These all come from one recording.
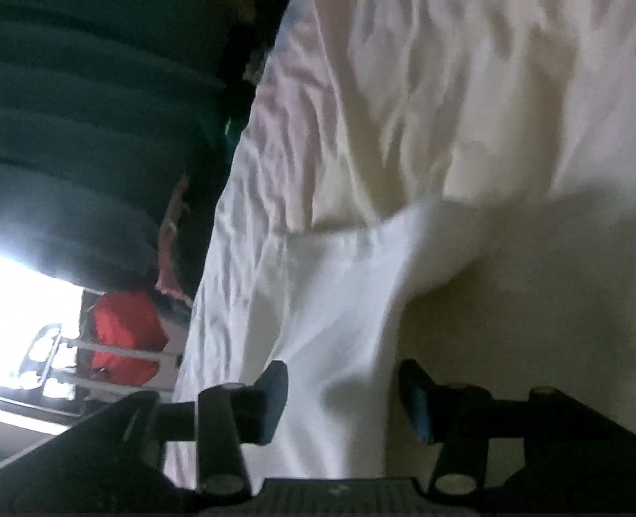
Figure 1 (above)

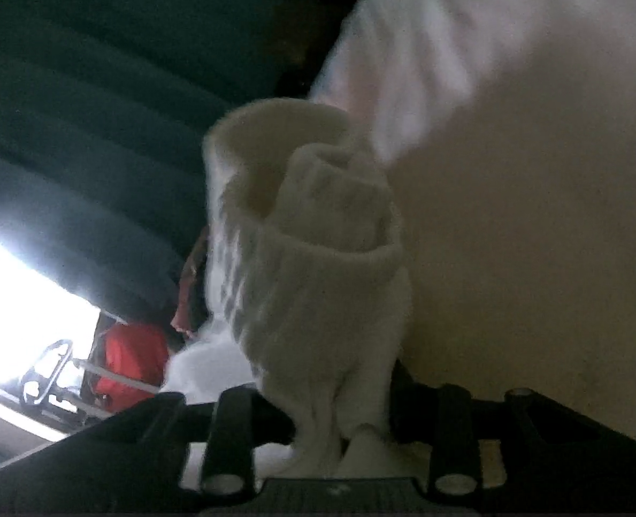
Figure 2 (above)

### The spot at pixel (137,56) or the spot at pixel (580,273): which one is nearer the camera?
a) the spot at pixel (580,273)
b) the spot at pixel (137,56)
a

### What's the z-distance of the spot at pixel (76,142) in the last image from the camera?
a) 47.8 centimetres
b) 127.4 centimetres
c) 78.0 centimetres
b

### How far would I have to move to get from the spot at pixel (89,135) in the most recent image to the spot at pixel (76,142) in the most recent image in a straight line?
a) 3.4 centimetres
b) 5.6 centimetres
b

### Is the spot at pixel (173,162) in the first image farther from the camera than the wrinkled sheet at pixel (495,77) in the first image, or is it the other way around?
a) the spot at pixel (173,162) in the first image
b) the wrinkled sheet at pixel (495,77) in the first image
a

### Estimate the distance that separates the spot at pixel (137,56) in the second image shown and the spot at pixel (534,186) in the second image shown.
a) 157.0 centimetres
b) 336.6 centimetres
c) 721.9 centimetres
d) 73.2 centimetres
a

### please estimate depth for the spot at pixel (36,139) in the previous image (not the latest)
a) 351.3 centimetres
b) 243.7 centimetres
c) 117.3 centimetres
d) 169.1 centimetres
c

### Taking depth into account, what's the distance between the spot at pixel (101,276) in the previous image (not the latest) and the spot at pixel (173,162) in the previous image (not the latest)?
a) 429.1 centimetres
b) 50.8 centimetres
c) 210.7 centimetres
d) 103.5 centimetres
b

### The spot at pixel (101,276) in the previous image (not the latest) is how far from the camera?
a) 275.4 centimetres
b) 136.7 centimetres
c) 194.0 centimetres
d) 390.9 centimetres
b

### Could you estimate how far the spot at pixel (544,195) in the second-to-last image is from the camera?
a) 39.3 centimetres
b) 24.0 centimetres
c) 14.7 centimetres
c

